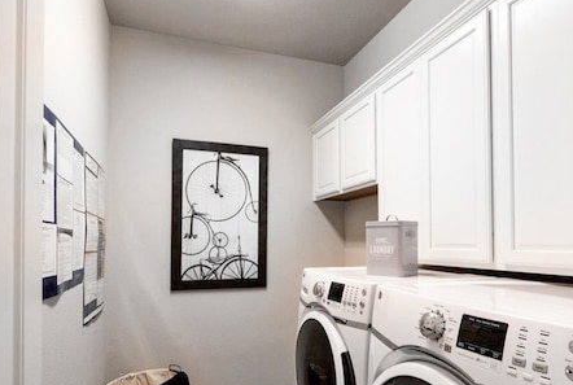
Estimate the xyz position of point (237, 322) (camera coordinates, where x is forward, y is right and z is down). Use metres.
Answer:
(2.75, -0.35, 0.97)

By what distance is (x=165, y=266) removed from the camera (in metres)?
2.65

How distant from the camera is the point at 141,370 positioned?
2.50 metres

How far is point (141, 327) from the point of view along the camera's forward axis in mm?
2547

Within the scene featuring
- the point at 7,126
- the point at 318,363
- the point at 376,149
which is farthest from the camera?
the point at 376,149

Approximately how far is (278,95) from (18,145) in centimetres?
244

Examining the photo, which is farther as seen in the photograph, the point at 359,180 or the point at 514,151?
the point at 359,180

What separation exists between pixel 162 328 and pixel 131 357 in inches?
10.1

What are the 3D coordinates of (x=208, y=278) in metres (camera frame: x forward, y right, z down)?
(2.72, -0.56, 0.63)

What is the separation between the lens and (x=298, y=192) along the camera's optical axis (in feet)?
9.86

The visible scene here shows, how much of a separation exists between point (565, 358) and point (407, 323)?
0.42 metres

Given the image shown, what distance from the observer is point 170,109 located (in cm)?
276

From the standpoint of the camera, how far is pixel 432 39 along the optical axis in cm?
176

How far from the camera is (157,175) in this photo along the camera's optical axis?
2697 millimetres

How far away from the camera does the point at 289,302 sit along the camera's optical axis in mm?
2881

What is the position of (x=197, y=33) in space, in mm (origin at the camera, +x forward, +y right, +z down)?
(2786, -617, -1113)

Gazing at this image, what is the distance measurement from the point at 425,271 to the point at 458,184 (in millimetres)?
474

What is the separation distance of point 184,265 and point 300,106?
4.99ft

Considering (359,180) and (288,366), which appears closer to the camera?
(359,180)

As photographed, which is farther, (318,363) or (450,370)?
(318,363)

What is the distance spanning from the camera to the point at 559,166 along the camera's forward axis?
115 cm

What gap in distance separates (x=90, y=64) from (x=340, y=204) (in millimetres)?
1965

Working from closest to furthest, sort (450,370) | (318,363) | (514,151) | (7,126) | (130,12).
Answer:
1. (7,126)
2. (450,370)
3. (514,151)
4. (318,363)
5. (130,12)
